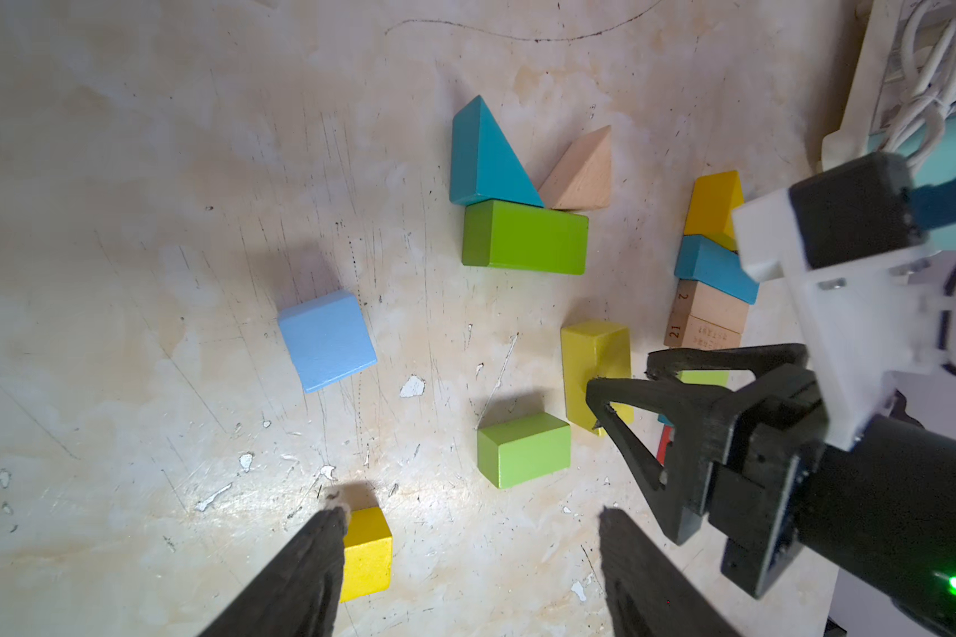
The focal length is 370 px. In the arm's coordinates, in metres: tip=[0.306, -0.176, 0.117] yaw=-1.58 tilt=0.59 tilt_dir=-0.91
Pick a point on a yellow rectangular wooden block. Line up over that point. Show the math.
Yellow rectangular wooden block: at (369, 540)
Where the gripper would land: (366, 407)
Error right in the picture ≈ -0.006 m
Error up in the picture ≈ -0.052 m
Picture right, in the arm's axes = (cos(yaw), sin(yaw)) = (cos(-1.58), sin(-1.58)) = (-0.009, -1.000)
Picture up, in the arm's axes = (-sin(yaw), cos(yaw)) = (1.000, -0.009)
Move = error right × picture right + error up × picture up = -0.006 × (-0.009, -1.000) + (-0.052) × (1.000, -0.009) = (-0.052, 0.006) m
New position = tip + move = (0.306, -0.176) + (-0.052, 0.006) = (0.254, -0.170) m
Length of the move = √((-0.052)² + 0.006²) = 0.052 m
Lined up already (within 0.02 m)? 0.052 ≥ 0.02, so no
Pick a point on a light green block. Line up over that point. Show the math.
Light green block: at (514, 235)
Where the gripper would land: (366, 407)
Error right in the picture ≈ 0.066 m
Error up in the picture ≈ 0.079 m
Picture right, in the arm's axes = (cos(yaw), sin(yaw)) = (cos(-1.58), sin(-1.58)) = (-0.009, -1.000)
Picture up, in the arm's axes = (-sin(yaw), cos(yaw)) = (1.000, -0.009)
Move = error right × picture right + error up × picture up = 0.066 × (-0.009, -1.000) + 0.079 × (1.000, -0.009) = (0.078, -0.067) m
New position = tip + move = (0.306, -0.176) + (0.078, -0.067) = (0.384, -0.243) m
Length of the move = √(0.078² + (-0.067)²) = 0.103 m
Lined up already (within 0.02 m)? 0.103 ≥ 0.02, so no
